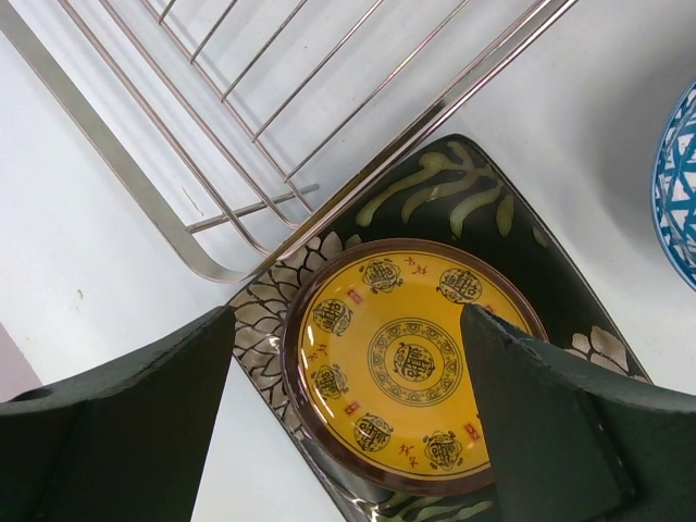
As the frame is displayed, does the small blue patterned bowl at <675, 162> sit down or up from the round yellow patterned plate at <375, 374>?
up
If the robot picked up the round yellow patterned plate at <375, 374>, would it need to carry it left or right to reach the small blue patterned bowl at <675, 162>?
right
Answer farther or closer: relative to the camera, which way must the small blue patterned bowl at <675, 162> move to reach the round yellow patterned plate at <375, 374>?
farther
